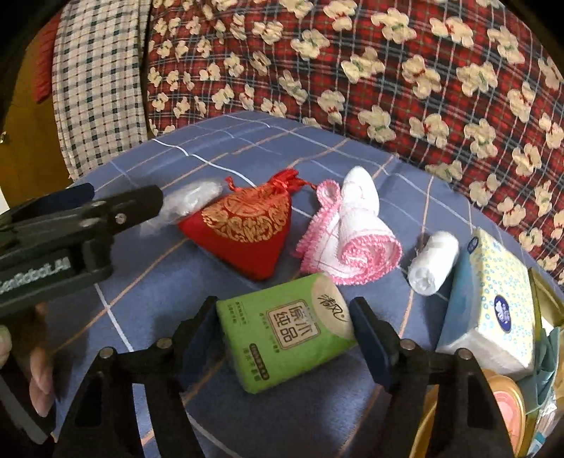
To get the green tissue pack @ (286, 331) to the rolled pink-edged towel @ (353, 243), which way does it have to go in the frame: down or up?
A: up
B: down
=> A
Does the rolled pink-edged towel @ (353, 243) have a width above 3 centimetres?
A: Yes
B: No
=> A
The blue checked cloth @ (148, 292): which way does the green tissue pack @ (286, 331) have to move to get there, right or left?
A: right
B: left
=> B
Horizontal position check: is the blue checked cloth @ (148, 292) right or left of the small white roll @ (434, 264) in the image?
A: right
B: left
=> B
Toward which side of the frame must the rolled pink-edged towel @ (353, 243) be moved to get to the blue checked cloth @ (148, 292)? Pick left or right.
A: right
B: left
=> B
Which way does the small white roll @ (434, 264) need to move relative to the camera to reach the green tissue pack @ (286, 331), farther or closer?
A: farther
B: closer
=> B
